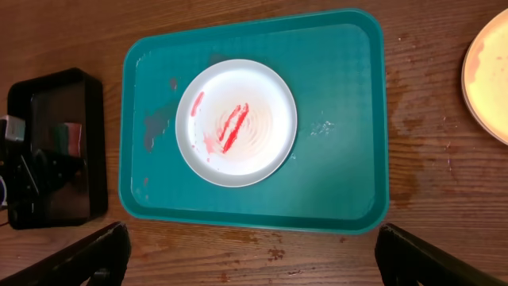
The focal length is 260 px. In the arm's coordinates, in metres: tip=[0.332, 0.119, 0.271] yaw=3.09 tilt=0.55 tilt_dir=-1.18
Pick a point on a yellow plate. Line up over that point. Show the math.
Yellow plate: at (488, 75)
Spot straight below the gripper: (302, 180)
Offset right in the picture ~ 0.219 m
Offset up in the picture ~ 0.129 m
Picture right, in the arm's axes = (cos(yaw), sin(yaw)) = (cos(3.09), sin(3.09)) = (-0.999, 0.052)
Picture up, in the arm's axes = (-sin(yaw), cos(yaw)) = (-0.052, -0.999)
Move = offset right * picture right + offset up * picture up = 0.219 * (-0.999, 0.052) + 0.129 * (-0.052, -0.999) = (-0.225, -0.117) m
Goal = tip + move = (0.332, 0.119) + (-0.225, -0.117) = (0.107, 0.002) m
Distance to move = sqrt((-0.225)**2 + (-0.117)**2) = 0.254 m
Already lined up (within 0.02 m)? 0.254 >= 0.02, so no
